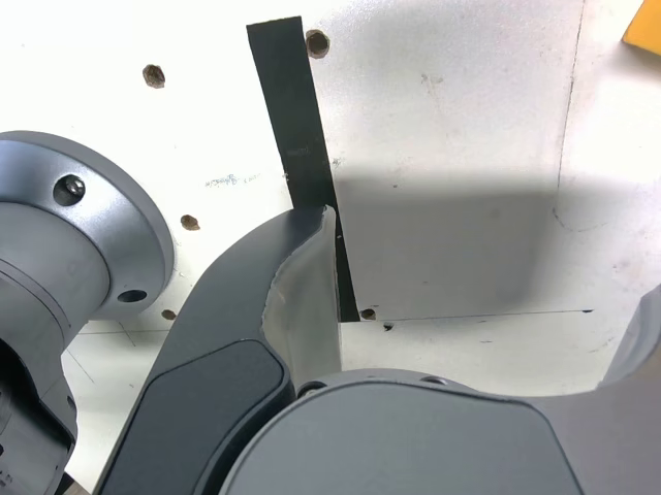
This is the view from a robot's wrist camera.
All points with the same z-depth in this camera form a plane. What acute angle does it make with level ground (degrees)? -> 37
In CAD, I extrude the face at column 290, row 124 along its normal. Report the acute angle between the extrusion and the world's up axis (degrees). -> 0
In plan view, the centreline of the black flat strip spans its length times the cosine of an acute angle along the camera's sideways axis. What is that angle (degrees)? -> 79
